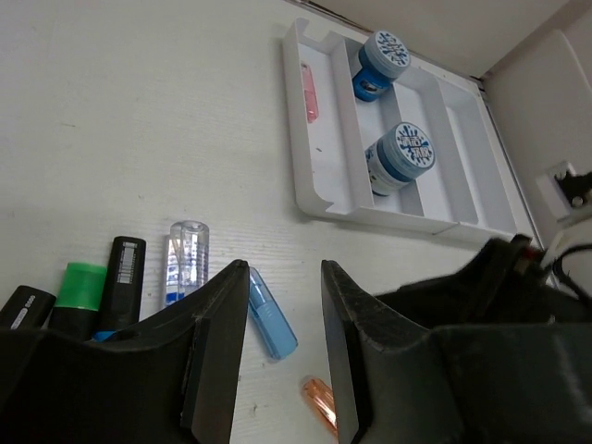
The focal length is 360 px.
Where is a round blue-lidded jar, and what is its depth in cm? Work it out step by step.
Position in the image: (401, 154)
Opposite edges: (369, 176), (427, 137)
Span in pixels = √((427 - 369)² + (176 - 137)²) = 70 px
Actual span ≈ 8.3 cm
Distance from the camera = focal length · actual span / span in pixels = 360 · 8.3 / 70 = 42.7 cm
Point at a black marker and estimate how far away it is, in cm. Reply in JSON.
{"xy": [122, 290], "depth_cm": 26.3}
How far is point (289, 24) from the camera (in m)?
0.508
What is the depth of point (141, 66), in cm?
35.9
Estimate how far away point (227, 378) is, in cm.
10.5
